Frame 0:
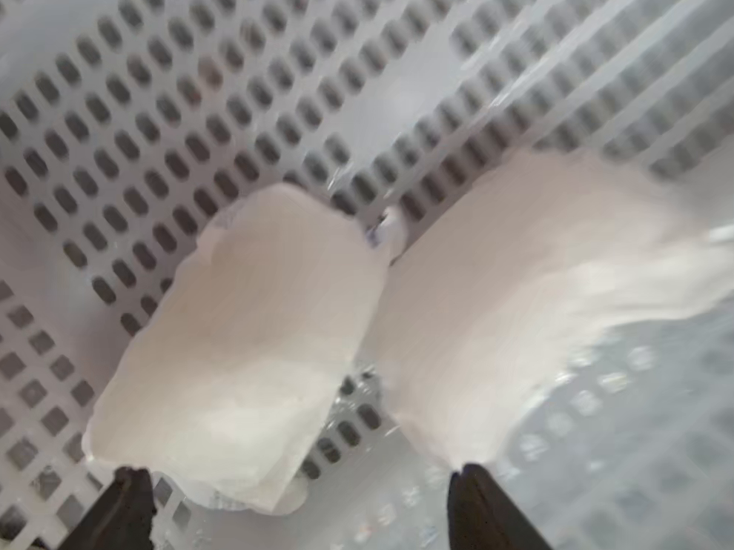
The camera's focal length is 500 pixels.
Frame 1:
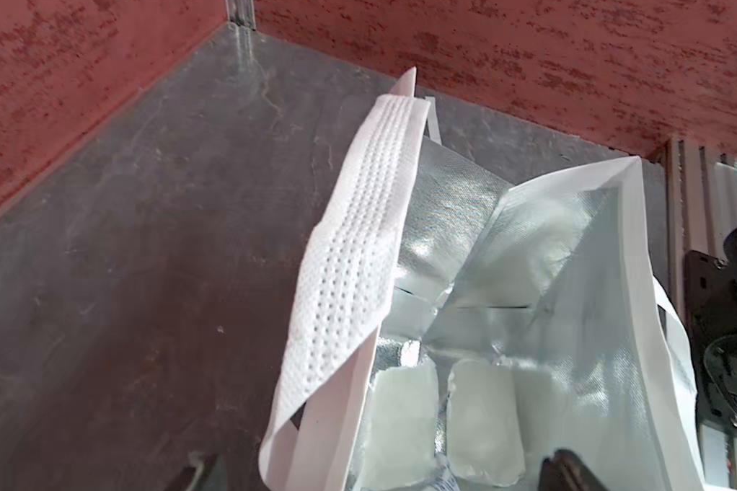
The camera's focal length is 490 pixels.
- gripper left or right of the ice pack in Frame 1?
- left
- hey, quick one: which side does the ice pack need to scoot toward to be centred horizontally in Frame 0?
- right
